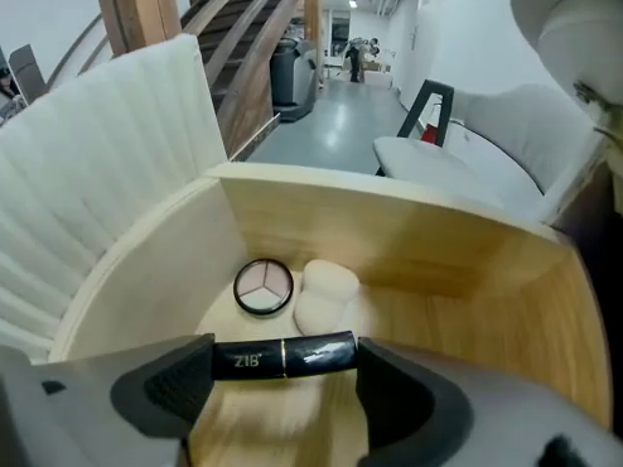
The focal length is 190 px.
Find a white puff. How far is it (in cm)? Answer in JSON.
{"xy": [326, 292], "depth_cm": 12.7}
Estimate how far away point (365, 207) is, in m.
0.10
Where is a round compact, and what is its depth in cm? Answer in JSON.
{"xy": [261, 287], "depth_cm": 15.4}
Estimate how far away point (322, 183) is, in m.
0.09
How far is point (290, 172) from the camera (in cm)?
9.8
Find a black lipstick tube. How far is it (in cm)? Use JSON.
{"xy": [313, 356], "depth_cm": 8.7}
